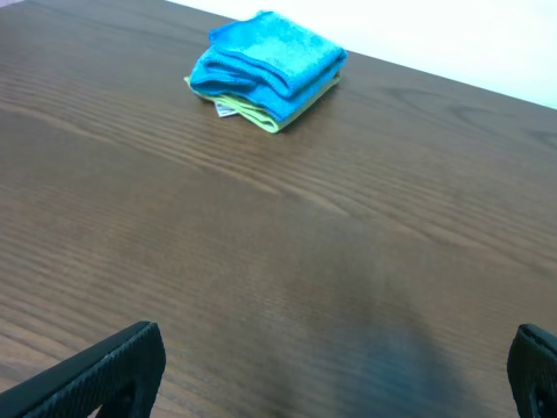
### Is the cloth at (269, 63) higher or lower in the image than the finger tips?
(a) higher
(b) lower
(a)

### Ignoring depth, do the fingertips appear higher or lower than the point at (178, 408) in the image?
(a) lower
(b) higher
(b)

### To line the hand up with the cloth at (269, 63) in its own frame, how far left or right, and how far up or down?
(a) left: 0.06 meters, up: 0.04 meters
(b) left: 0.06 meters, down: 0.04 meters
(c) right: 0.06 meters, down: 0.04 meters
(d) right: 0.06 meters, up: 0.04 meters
(a)

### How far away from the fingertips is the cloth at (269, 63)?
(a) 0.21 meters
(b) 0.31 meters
(b)

